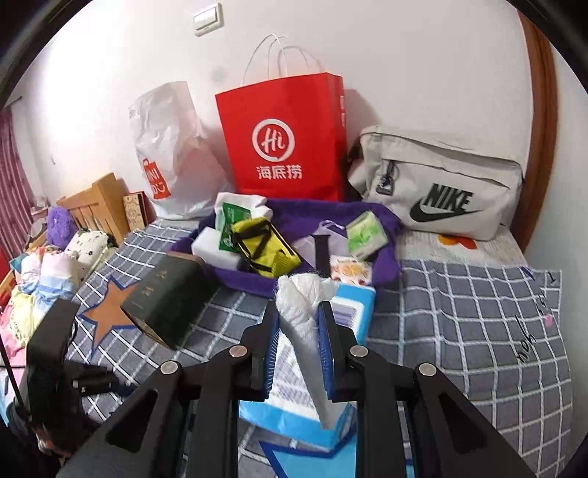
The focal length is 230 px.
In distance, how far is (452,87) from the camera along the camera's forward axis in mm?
296

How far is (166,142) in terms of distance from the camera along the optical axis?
36.4 cm

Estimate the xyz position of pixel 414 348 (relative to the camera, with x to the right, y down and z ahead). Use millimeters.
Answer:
(126, 107, 206)

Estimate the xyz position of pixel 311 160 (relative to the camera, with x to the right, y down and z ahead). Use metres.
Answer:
(0.024, -0.162, 0.388)

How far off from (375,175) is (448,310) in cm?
26.3

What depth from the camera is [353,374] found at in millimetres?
69

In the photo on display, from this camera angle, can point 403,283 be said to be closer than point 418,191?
Yes

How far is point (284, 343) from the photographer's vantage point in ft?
0.597

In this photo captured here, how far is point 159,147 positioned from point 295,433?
508mm

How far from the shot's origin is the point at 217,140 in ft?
1.762

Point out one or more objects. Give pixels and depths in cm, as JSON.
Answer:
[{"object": "white tissue", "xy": [300, 305], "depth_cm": 11.1}, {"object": "blue box", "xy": [294, 416], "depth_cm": 13.2}, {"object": "purple tray", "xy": [390, 260], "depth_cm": 28.5}]

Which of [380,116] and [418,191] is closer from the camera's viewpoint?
[418,191]

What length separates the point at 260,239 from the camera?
1.125 ft

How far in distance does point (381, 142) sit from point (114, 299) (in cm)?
56.5

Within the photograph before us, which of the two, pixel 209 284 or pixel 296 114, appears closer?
pixel 209 284

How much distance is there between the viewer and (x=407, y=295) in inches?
10.53

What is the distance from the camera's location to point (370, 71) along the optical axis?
13.40 inches

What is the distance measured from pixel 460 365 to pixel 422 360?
0.049m
